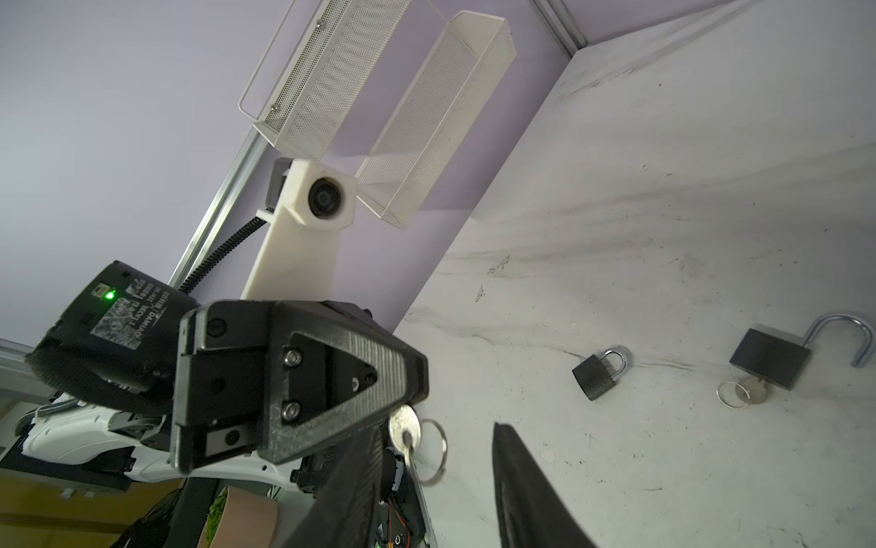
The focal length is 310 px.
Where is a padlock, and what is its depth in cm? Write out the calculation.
Pixel: (594, 377)
Edges: (580, 386), (628, 353)
Span in pixels = √((628 − 580)² + (386 − 353)²) = 58 px
Real span ≈ 5.3 cm
Depth = focal length × real span ÷ span in pixels = 310 × 5.3 ÷ 58 = 28.3 cm
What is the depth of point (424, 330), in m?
0.584
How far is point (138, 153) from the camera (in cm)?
47.7
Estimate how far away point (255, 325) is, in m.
0.141
